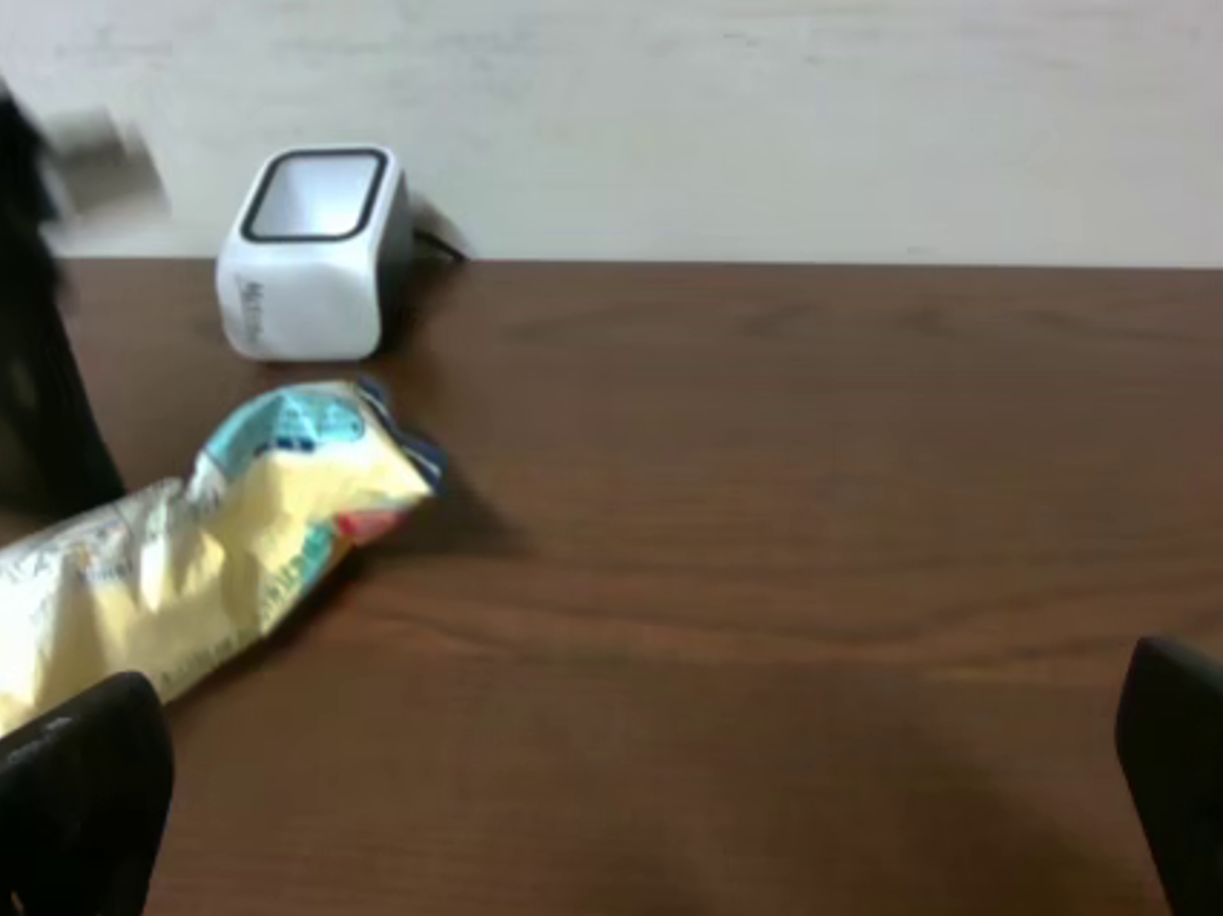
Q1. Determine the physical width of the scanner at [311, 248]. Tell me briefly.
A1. I'd say 10.9 cm.

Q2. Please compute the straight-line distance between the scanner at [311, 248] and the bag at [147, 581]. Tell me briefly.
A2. Estimated: 23.6 cm.

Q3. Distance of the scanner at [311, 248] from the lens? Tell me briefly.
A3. Around 48.5 cm.

